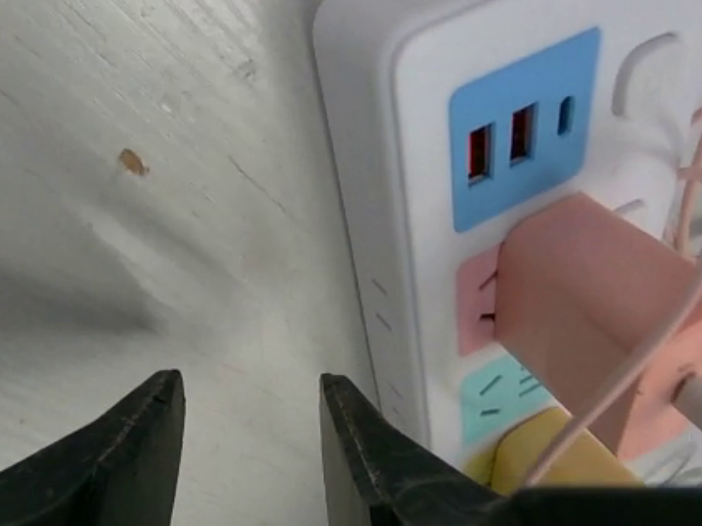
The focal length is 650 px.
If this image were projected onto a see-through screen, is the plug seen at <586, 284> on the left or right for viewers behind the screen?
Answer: Left
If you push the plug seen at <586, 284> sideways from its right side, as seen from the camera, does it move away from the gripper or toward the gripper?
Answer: Toward the gripper
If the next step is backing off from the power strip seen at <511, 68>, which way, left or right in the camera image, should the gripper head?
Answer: Left
